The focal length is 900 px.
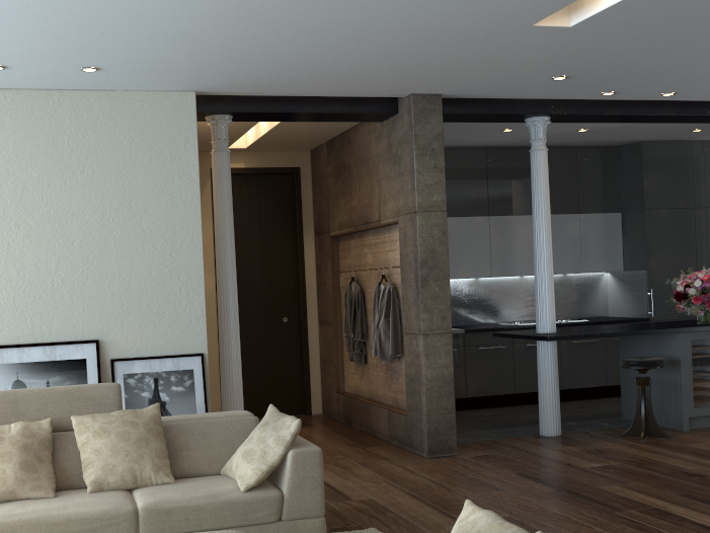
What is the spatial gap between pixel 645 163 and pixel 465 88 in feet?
14.1

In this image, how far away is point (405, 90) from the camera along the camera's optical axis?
24.1ft

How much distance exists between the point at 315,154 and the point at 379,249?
1950 mm

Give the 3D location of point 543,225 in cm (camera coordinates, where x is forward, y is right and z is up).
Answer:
(830, 170, 37)

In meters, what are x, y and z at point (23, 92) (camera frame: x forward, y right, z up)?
(6.46, -2.42, 1.27)

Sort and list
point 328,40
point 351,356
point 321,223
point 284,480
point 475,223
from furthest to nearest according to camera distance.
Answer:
point 475,223 → point 321,223 → point 351,356 → point 328,40 → point 284,480

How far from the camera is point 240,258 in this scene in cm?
1000

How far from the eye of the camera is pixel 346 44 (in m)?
5.81

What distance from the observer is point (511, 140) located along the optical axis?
10312 millimetres

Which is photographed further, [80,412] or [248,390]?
[248,390]

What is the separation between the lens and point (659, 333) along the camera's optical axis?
26.8 feet

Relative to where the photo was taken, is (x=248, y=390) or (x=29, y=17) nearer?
(x=29, y=17)

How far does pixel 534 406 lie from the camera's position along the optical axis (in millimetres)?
10163

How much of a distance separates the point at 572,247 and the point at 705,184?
69.3 inches

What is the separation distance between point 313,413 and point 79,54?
5.56 metres

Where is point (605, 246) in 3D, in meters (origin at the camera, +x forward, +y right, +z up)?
(11.16, 3.02, 0.23)

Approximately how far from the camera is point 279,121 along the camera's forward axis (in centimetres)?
776

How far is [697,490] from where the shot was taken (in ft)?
19.8

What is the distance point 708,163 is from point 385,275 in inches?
200

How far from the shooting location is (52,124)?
6512 mm

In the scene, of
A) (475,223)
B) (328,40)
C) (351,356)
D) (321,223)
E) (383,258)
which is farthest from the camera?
(475,223)

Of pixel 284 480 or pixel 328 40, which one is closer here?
pixel 284 480

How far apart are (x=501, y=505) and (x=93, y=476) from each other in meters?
2.60
